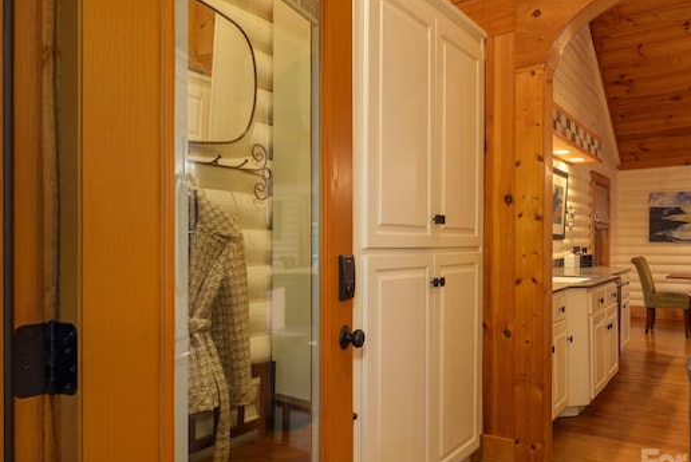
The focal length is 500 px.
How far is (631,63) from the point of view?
6189 millimetres

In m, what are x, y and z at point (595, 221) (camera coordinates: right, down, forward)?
(3.35, -0.12, 6.73)

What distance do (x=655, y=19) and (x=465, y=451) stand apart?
17.5 feet

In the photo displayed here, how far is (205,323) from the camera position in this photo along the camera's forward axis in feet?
4.16

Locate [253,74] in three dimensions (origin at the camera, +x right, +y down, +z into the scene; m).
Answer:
(-0.28, -0.48, 1.56)

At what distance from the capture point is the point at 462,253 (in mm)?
2432

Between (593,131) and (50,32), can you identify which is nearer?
(50,32)

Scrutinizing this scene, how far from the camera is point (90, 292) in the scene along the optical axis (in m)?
0.75

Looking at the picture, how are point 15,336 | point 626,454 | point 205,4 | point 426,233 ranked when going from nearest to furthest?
point 15,336, point 205,4, point 426,233, point 626,454

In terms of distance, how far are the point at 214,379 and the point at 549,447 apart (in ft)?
6.47

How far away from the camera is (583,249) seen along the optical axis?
18.7 ft

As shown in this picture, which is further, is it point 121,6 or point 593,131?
point 593,131

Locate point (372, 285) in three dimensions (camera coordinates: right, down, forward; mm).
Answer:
(97, 195, 1782)

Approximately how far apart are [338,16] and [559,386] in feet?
8.79

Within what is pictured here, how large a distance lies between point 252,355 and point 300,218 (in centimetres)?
42

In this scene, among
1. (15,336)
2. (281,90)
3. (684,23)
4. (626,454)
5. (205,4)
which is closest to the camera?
(15,336)

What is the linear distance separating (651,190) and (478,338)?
683 cm

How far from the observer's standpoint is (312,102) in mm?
1442

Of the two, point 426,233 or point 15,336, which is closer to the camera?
point 15,336

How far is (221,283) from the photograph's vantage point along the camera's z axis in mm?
1352

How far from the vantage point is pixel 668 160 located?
7713mm

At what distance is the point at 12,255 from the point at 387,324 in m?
1.37

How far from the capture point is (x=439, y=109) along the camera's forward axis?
7.41 ft
